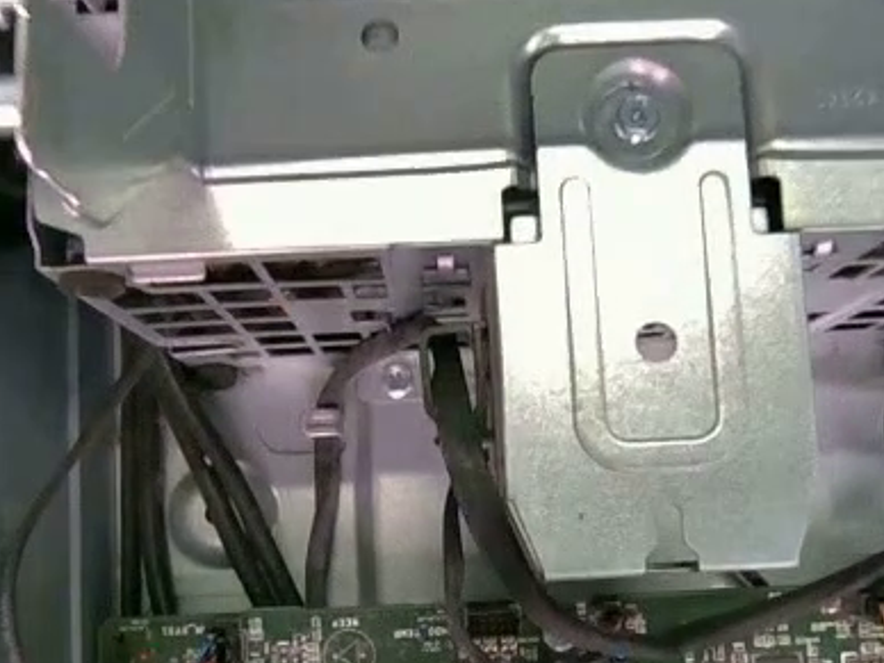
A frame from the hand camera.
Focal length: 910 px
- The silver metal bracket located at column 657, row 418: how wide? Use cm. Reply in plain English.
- The silver metal bracket located at column 657, row 418 has a width of 4.8 centimeters.
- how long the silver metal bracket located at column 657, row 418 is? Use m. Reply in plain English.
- Measured along its longest side, the silver metal bracket located at column 657, row 418 is about 0.086 meters.
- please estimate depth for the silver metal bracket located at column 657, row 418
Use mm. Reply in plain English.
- From the viewpoint of this photo, the silver metal bracket located at column 657, row 418 is 139 millimeters away.
